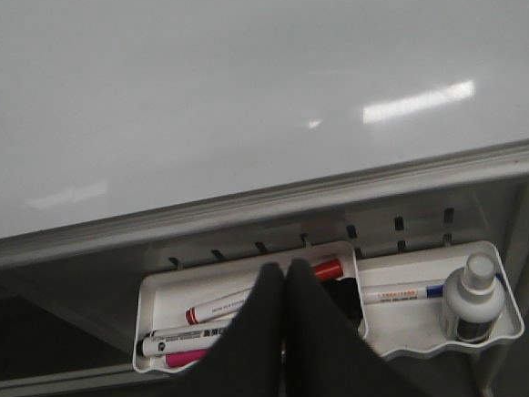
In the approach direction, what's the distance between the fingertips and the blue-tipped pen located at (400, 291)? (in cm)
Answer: 23.0 cm.
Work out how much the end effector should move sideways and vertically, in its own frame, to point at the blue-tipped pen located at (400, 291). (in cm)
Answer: Right 9.9 cm; down 16.3 cm.
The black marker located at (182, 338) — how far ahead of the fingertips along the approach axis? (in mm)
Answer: 210 mm.
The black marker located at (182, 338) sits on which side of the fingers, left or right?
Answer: Left.
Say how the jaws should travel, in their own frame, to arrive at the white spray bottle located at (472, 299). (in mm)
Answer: Right 122 mm; down 112 mm; forward 150 mm.
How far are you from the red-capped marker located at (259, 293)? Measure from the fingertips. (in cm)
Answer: 2.6 cm.
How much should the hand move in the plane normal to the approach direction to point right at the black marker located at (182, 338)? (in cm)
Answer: Left 8.9 cm; down 19.3 cm.
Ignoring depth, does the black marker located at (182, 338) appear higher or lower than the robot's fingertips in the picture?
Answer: Lower.
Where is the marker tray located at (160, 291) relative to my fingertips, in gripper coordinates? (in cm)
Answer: Left 11.7 cm; down 17.8 cm; forward 25.4 cm.
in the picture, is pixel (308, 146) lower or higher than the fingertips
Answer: Higher.
